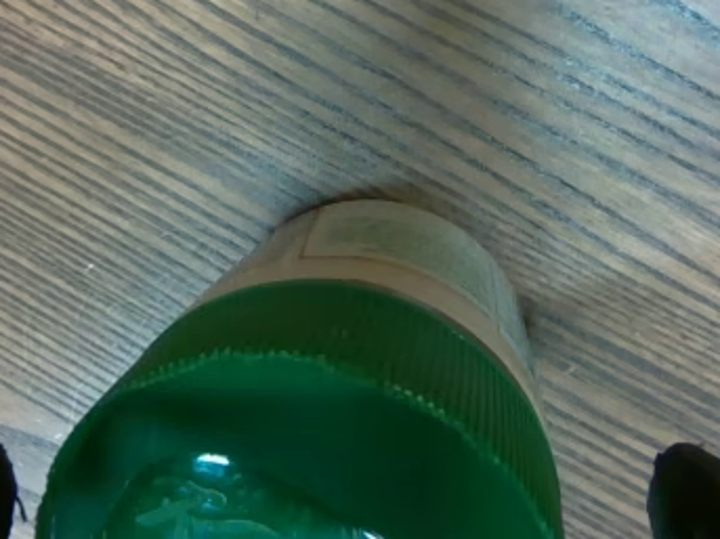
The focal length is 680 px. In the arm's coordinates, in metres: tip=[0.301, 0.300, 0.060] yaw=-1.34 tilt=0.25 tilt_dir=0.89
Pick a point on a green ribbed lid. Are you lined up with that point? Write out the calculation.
Green ribbed lid: at (311, 378)
Going straight down, the gripper lands at: (334, 474)
Error right in the image ≈ 0.000 m
Error up in the image ≈ 0.024 m
Image right, in the arm's axes = (cos(yaw), sin(yaw)) = (cos(-1.34), sin(-1.34)) = (0.229, -0.973)
Image up, in the arm's axes = (-sin(yaw), cos(yaw)) = (0.973, 0.229)
Move = error right × image right + error up × image up = 0.000 × (0.229, -0.973) + 0.024 × (0.973, 0.229) = (0.023, 0.005) m
New position = tip + move = (0.301, 0.300) + (0.023, 0.005) = (0.324, 0.305) m
Distance to move = √(0.023² + 0.005²) = 0.024 m
Lined up (within 0.02 m)? 0.024 ≥ 0.02, so no
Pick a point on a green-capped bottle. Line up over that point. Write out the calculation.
Green-capped bottle: at (307, 466)
Going straight down, the gripper lands at: (334, 474)
Error right in the image ≈ 0.000 m
Error up in the image ≈ 0.013 m
Image right, in the arm's axes = (cos(yaw), sin(yaw)) = (cos(-1.34), sin(-1.34)) = (0.229, -0.973)
Image up, in the arm's axes = (-sin(yaw), cos(yaw)) = (0.973, 0.229)
Move = error right × image right + error up × image up = 0.000 × (0.229, -0.973) + 0.013 × (0.973, 0.229) = (0.013, 0.003) m
New position = tip + move = (0.301, 0.300) + (0.013, 0.003) = (0.314, 0.303) m
Distance to move = √(0.013² + 0.003²) = 0.013 m
Lined up before moving (within 0.02 m)? 0.013 < 0.02, so yes
